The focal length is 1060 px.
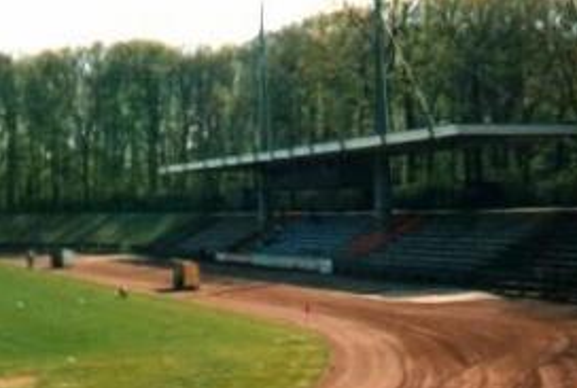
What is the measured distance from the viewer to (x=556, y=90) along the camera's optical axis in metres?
70.6

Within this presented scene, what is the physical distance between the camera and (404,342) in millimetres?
32729

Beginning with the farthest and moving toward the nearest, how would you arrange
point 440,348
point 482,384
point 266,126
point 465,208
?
point 266,126 > point 465,208 > point 440,348 > point 482,384

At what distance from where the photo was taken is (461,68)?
240 ft

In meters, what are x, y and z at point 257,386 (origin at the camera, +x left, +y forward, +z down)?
(0.73, 25.95, 4.63)

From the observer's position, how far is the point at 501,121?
74886 mm

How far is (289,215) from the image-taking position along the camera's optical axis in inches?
3094

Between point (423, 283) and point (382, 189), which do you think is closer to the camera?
point (423, 283)

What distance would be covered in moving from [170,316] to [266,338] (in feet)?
24.3

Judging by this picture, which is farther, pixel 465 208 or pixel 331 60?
pixel 331 60

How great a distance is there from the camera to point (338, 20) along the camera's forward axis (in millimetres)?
76654

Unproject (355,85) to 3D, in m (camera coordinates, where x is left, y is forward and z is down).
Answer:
(-5.02, 79.00, -8.11)

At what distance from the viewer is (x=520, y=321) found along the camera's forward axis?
118 feet

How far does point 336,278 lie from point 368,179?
37.1 feet

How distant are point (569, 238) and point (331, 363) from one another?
22509 mm

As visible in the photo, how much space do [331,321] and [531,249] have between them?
47.2 ft

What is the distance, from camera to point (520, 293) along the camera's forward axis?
4458 cm

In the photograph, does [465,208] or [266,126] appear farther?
[266,126]

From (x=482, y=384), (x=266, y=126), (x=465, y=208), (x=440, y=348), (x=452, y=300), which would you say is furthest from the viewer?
(x=266, y=126)

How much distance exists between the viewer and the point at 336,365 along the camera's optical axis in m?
29.2

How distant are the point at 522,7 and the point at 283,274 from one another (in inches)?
1016

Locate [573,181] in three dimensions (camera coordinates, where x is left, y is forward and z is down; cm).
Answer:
(-1612, 5943, -71)

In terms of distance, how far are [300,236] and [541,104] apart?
746 inches
